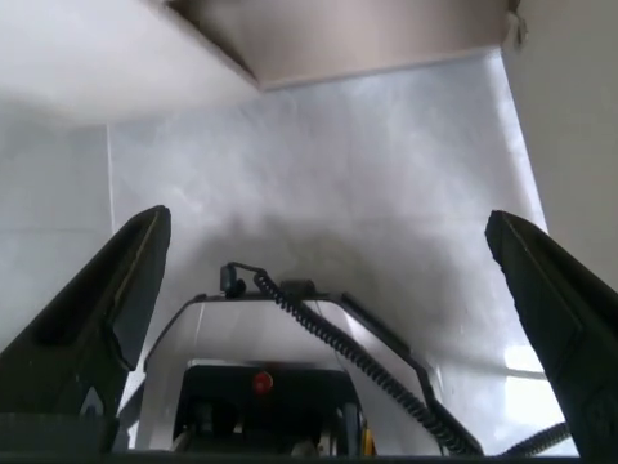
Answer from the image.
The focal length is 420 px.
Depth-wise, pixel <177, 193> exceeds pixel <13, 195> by 7.6 inches.
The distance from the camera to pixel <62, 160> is 33.3 inches.
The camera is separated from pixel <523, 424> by 29.4 inches.
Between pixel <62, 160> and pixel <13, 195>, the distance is 5.3 inches.
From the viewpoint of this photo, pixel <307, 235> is 33.6 inches away.
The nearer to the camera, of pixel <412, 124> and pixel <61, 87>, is pixel <61, 87>.
